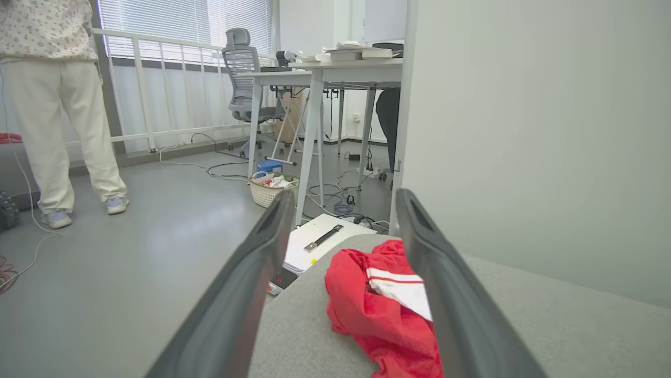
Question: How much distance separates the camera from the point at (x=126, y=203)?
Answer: Around 1.47 meters.

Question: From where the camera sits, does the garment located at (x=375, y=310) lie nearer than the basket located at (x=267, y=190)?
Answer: Yep.

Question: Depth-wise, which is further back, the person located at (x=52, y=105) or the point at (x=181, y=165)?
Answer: The point at (x=181, y=165).

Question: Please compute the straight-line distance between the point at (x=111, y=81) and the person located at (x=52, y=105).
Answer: Around 1.19 meters.

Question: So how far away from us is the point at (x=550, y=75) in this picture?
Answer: Around 0.50 meters.

